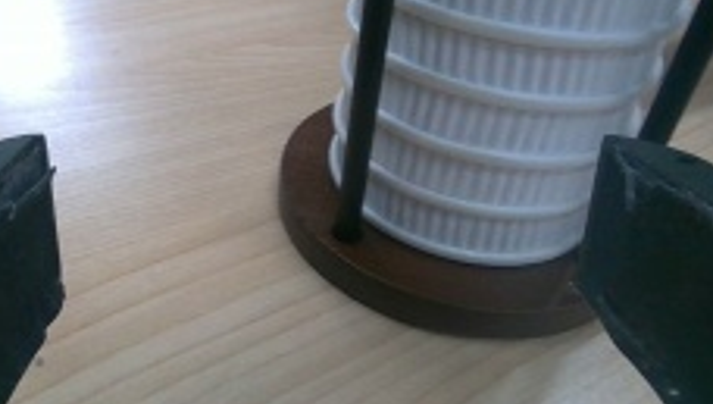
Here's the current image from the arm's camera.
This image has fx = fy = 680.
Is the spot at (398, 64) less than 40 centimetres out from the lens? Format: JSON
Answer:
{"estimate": true}
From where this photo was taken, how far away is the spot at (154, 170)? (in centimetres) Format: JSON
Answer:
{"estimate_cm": 21.1}
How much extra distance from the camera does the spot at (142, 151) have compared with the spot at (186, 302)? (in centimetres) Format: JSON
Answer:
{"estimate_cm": 4.8}
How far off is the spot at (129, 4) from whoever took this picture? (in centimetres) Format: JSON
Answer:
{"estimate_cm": 30.8}
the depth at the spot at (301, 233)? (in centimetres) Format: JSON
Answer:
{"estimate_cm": 18.6}
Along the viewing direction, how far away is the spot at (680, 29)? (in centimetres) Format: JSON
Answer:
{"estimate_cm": 15.3}
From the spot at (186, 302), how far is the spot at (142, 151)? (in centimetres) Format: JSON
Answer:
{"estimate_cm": 6.9}
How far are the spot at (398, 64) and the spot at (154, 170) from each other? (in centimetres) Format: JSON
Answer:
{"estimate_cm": 9.4}
